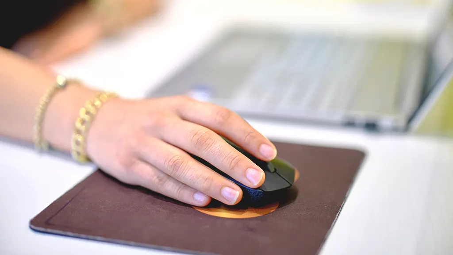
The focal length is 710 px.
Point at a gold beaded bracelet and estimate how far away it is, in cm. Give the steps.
Location: (42, 111)
Endpoints: (35, 147), (57, 75)
Size in pixels = √((57 − 35)² + (147 − 75)²) = 75 px
Real size ≈ 6.7 cm
Depth = focal length × real size / size in pixels = 710 × 6.7 / 75 = 63.4 cm
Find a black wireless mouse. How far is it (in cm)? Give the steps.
Location: (271, 182)
Endpoints: (191, 156), (292, 184)
Size in pixels = √((292 − 191)² + (184 − 156)²) = 105 px
Real size ≈ 8.0 cm
Depth = focal length × real size / size in pixels = 710 × 8.0 / 105 = 54.1 cm
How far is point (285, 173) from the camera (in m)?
0.55
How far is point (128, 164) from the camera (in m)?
0.57
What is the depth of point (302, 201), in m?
0.55
